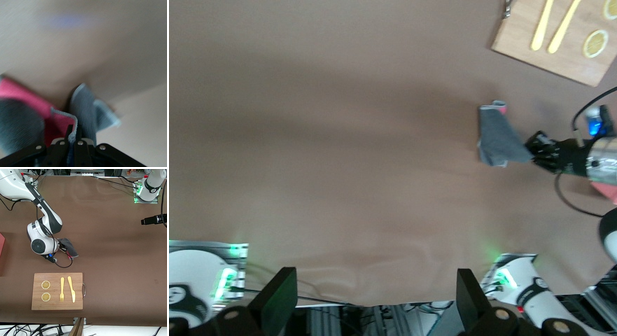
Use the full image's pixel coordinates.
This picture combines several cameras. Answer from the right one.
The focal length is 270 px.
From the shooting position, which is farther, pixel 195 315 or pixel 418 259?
pixel 418 259

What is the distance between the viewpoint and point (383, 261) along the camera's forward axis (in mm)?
838

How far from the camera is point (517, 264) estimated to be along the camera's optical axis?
3.283ft

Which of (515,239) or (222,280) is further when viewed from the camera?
(515,239)

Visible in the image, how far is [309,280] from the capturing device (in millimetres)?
794

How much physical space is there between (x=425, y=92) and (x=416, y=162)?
174 mm

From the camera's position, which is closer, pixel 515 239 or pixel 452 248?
pixel 452 248

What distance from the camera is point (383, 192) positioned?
69.4 centimetres

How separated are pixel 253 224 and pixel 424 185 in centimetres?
43.2

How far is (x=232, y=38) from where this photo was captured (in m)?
0.441

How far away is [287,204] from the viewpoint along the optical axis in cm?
63.7

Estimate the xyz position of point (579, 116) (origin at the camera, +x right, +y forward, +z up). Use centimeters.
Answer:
(50.0, 73.2, 14.8)

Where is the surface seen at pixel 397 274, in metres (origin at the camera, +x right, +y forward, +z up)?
(0.008, 0.889, -0.338)

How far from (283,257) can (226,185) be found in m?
0.257

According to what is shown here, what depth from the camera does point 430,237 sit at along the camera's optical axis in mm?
837

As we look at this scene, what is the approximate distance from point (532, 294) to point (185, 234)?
3.363 feet

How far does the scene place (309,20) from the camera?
1.500 feet
